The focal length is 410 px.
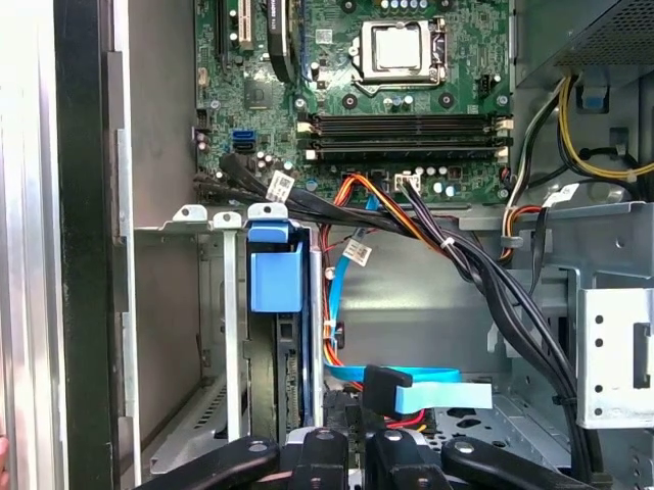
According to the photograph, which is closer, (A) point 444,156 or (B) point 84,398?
(B) point 84,398

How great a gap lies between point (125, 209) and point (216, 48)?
19.9 cm

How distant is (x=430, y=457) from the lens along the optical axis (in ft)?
0.338

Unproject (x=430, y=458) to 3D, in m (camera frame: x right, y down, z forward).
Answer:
(0.026, 0.053, 0.102)

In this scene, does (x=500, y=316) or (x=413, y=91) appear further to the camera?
(x=413, y=91)

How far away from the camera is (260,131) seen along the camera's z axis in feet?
1.041

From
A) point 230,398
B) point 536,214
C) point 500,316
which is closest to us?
point 230,398

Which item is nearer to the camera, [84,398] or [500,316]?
[84,398]

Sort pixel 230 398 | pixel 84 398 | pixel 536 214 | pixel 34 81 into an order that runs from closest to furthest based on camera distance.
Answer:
pixel 84 398
pixel 230 398
pixel 536 214
pixel 34 81

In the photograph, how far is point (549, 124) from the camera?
319mm

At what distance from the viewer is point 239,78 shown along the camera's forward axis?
31.7cm

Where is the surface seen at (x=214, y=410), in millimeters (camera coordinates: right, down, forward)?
(-71, 101, 252)

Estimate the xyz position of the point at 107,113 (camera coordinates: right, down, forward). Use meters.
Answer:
(-0.090, -0.056, 0.164)

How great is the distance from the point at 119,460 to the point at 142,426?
0.044 m

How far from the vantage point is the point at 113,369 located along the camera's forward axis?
6.54 inches

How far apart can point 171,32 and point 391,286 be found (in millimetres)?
249

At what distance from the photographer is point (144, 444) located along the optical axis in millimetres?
210

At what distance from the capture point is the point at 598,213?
0.683ft

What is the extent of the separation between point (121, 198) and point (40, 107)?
0.251m

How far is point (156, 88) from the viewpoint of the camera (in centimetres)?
24.5

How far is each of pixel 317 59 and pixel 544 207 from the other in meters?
0.200

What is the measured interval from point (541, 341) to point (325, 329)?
0.431ft

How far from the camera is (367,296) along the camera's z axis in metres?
0.339
